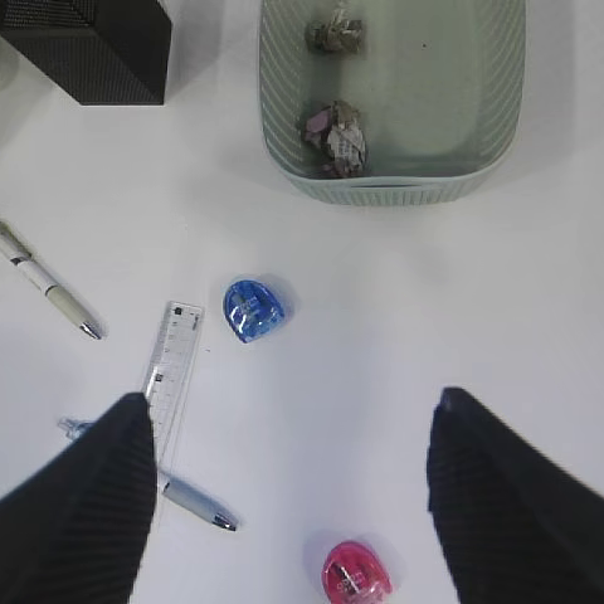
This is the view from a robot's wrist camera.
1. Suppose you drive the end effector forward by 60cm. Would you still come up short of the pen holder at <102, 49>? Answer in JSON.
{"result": false}
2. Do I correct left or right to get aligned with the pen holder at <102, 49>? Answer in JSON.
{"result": "left"}
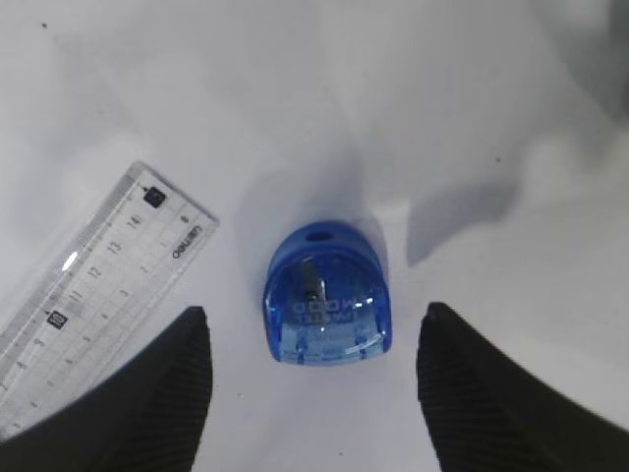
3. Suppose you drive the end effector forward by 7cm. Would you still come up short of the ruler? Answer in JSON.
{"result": false}
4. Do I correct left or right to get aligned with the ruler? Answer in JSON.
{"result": "left"}
